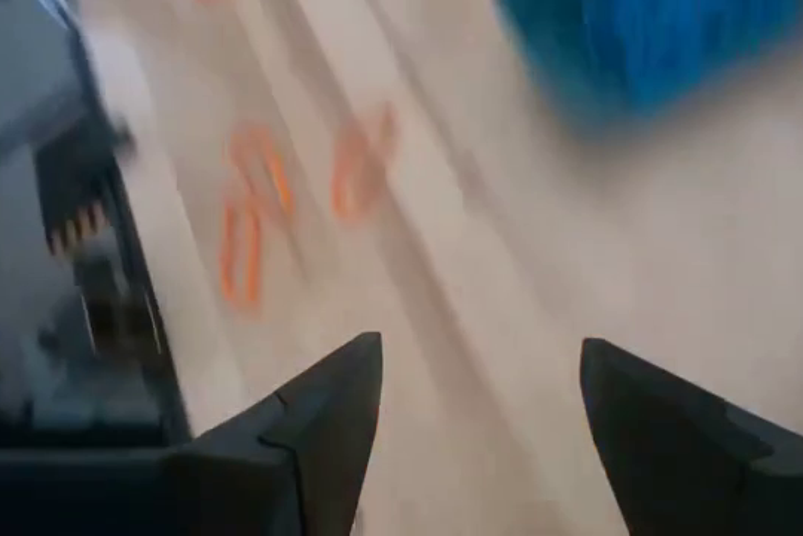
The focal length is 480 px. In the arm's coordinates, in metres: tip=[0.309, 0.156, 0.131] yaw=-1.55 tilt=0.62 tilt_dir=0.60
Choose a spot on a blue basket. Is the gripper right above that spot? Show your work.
Blue basket: pixel (619, 52)
Spot straight below the gripper: (567, 348)
Gap right in the picture: about 0.032 m
Gap up in the picture: about 0.143 m
Picture right, in the arm's axes = (cos(yaw), sin(yaw)) = (cos(-1.55), sin(-1.55)) = (0.021, -1.000)
Picture up, in the arm's axes = (-sin(yaw), cos(yaw)) = (1.000, 0.021)
Move = gap right * picture right + gap up * picture up = 0.032 * (0.021, -1.000) + 0.143 * (1.000, 0.021) = (0.144, -0.029) m
New position = tip + move = (0.309, 0.156) + (0.144, -0.029) = (0.453, 0.127) m
Distance to move = sqrt(0.144^2 + (-0.029)^2) = 0.147 m
Lined up (within 0.02 m)? 0.147 >= 0.02, so no
